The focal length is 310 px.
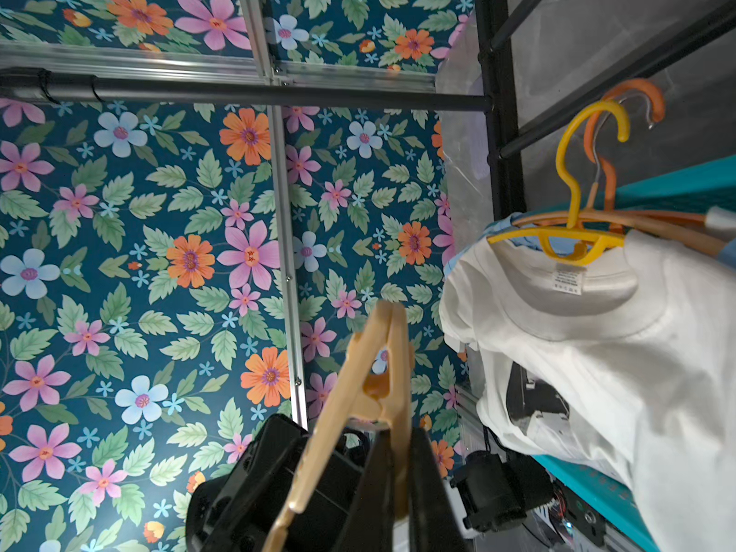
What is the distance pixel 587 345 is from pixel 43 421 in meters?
0.88

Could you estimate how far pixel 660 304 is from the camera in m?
0.17

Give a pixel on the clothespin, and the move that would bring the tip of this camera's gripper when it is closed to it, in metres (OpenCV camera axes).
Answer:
(352, 387), offset (-0.013, -0.019, -0.007)

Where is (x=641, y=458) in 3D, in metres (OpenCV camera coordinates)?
(0.163, 0.102, 0.173)

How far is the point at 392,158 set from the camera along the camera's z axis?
0.77 metres

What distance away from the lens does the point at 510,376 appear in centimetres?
33.4

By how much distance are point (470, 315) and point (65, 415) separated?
30.11 inches

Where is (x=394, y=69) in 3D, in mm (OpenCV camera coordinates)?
(66, -457, 723)

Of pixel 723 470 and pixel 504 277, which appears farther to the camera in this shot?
pixel 504 277

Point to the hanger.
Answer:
(575,210)

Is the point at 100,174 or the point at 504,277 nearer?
the point at 504,277

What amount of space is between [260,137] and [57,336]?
1.741 feet

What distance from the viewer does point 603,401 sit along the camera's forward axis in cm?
20.3

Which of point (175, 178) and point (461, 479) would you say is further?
point (175, 178)

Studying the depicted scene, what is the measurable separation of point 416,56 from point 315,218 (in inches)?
16.19

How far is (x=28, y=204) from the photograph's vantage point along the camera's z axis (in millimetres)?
637

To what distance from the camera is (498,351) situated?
1.093 ft

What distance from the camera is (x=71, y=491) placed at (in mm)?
633

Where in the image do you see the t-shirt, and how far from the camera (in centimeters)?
[653, 357], 17.6 centimeters

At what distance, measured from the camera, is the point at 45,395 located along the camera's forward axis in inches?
24.93
